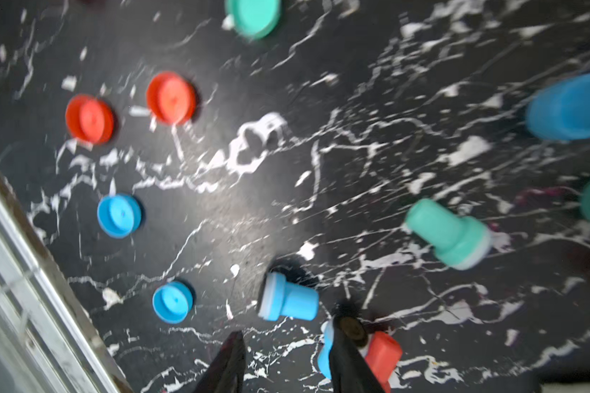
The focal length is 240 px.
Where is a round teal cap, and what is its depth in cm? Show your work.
Position in the image: (252, 7)
Edge pixels: (231, 14), (280, 14)
Size in the image = 280 - 231 = 49 px
Real size ~ 2.6 cm
Depth = focal length * real size / size in the image = 240 * 2.6 / 49 = 12.7 cm
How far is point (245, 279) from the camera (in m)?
0.162
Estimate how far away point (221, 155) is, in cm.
14.7
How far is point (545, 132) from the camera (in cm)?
11.7
